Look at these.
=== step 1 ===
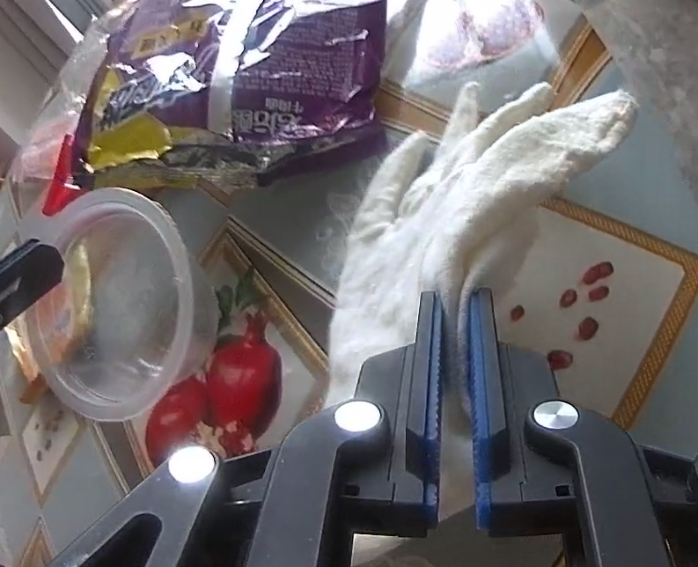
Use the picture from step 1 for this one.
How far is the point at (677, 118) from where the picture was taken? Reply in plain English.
Depth: 64.3 centimeters.
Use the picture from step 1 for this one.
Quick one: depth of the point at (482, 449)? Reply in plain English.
It's about 7.9 centimeters away.
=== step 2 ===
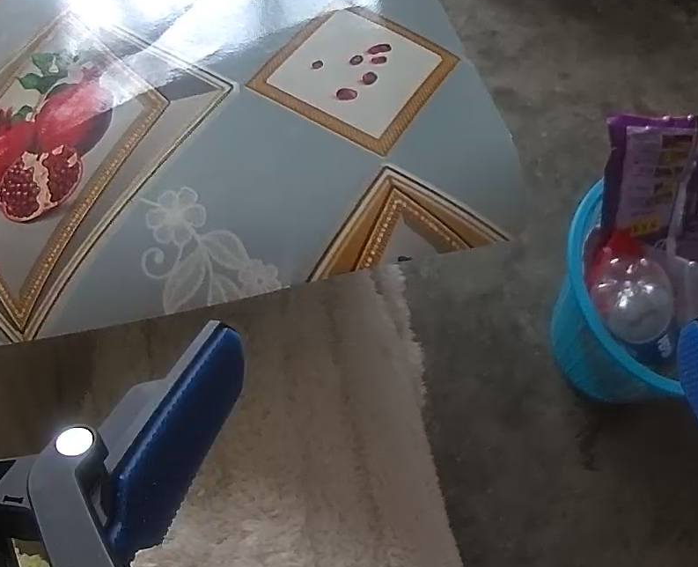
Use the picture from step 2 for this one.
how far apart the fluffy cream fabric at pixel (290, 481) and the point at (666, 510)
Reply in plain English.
approx 56.3 centimeters
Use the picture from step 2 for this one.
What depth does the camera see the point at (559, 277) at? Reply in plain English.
I'd estimate 68.2 centimeters.
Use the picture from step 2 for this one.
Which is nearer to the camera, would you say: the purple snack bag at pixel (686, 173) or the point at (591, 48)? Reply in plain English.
Going with the purple snack bag at pixel (686, 173).
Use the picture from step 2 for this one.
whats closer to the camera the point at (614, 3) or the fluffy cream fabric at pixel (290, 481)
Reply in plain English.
Closer: the fluffy cream fabric at pixel (290, 481)
